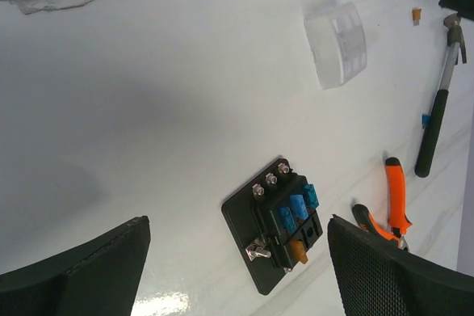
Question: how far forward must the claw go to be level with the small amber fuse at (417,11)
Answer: The small amber fuse at (417,11): 334 mm.

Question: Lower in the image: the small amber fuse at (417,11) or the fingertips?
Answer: In the image, the fingertips appear lower than the small amber fuse at (417,11).

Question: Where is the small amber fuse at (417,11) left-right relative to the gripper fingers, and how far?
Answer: Roughly 231 mm right.

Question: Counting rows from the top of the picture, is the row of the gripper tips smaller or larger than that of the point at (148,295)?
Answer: The row number is smaller for the gripper tips.

